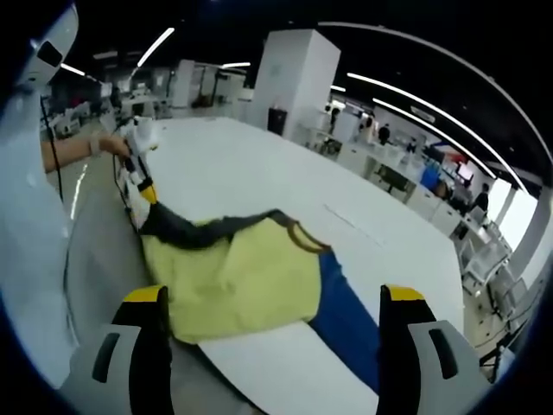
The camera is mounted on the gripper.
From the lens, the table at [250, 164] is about 0.817 meters away.
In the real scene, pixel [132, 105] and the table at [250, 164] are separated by 5.959 meters, point to point.
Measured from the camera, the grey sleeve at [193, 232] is 0.382 meters away.
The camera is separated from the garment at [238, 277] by 0.330 meters.
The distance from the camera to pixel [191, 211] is 0.468 meters.
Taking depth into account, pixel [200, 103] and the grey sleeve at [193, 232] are 7.861 meters apart.
